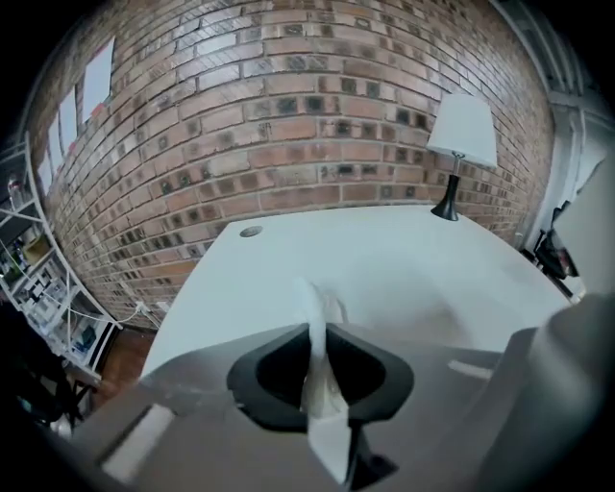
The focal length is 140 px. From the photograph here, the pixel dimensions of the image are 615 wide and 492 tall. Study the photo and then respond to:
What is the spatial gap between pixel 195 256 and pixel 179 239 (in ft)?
0.278

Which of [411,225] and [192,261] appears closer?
[411,225]

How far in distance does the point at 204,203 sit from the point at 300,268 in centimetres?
38.2

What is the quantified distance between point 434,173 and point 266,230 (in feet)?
1.986

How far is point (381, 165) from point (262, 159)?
344 mm

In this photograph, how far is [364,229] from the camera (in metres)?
0.315

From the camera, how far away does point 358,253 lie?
243mm

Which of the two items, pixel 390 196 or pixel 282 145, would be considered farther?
pixel 390 196

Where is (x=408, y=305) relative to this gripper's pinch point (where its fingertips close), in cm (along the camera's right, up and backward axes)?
(10.8, -1.2, -4.1)

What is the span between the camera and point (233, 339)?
130 mm

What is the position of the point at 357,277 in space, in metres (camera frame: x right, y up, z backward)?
(0.064, -0.037, -0.198)

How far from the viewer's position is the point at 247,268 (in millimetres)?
228

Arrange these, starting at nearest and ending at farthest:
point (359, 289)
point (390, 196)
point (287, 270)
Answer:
point (359, 289) → point (287, 270) → point (390, 196)

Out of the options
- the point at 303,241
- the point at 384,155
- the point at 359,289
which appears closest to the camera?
the point at 359,289

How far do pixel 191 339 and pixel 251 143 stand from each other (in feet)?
1.385

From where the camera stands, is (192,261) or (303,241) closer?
(303,241)

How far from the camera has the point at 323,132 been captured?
0.315m

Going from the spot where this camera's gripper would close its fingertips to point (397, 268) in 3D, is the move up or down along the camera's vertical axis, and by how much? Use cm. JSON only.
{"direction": "up", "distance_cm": 2.7}

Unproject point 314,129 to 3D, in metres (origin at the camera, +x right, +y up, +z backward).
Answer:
(0.005, 0.314, -0.309)

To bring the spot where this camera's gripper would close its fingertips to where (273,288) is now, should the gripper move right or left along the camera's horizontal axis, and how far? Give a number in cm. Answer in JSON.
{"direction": "left", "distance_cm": 6.1}

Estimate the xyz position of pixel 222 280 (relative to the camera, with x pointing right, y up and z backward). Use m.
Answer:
(-0.142, -0.046, -0.206)

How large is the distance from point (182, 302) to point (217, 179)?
1.094 ft

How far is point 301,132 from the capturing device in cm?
30.9

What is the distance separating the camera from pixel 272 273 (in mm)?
216

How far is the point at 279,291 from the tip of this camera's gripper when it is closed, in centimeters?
9.2

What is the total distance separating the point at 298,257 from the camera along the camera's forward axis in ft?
0.805

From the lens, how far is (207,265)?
0.240m
